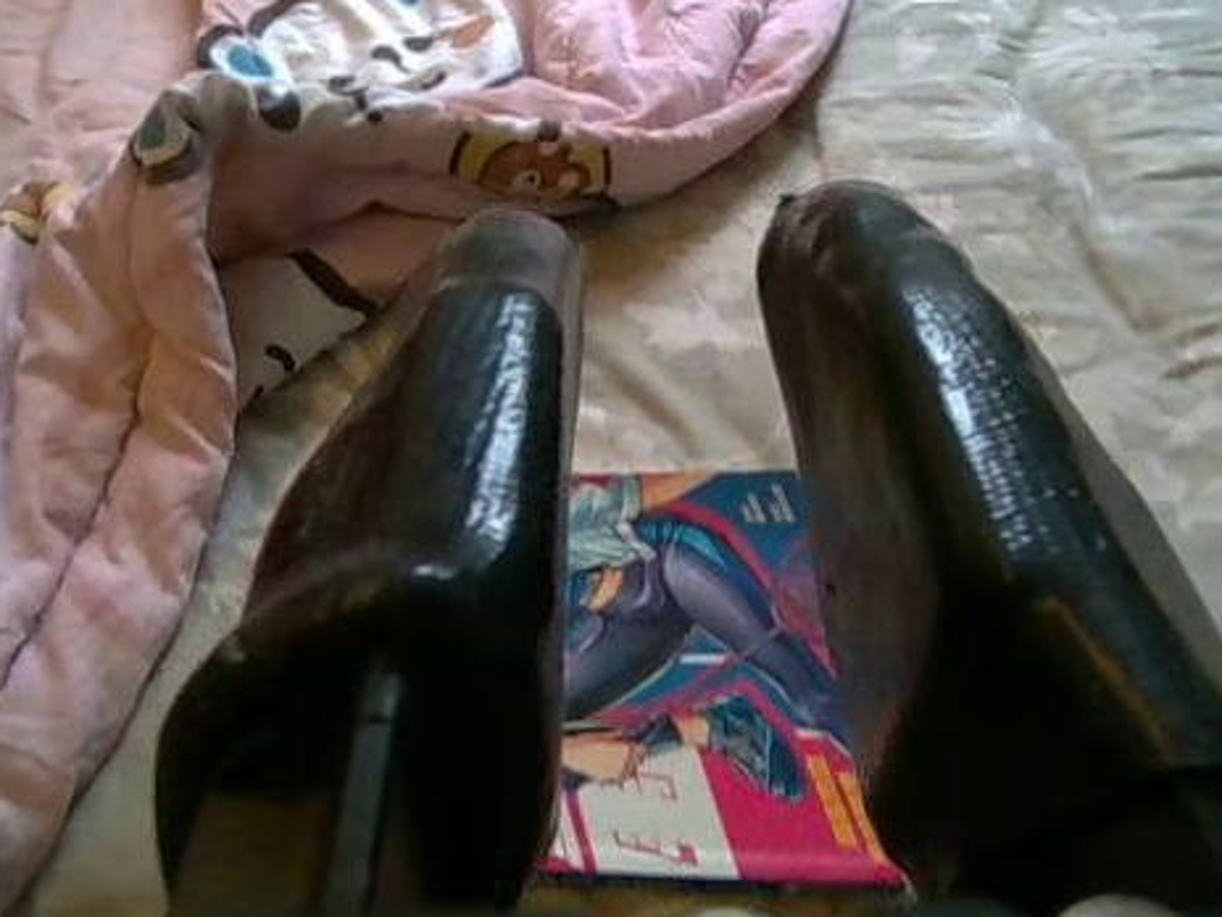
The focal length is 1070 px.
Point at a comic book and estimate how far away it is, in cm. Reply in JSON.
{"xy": [707, 762], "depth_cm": 33.7}
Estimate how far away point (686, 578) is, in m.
0.381
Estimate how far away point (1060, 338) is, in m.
0.469
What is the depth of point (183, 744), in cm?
6.9
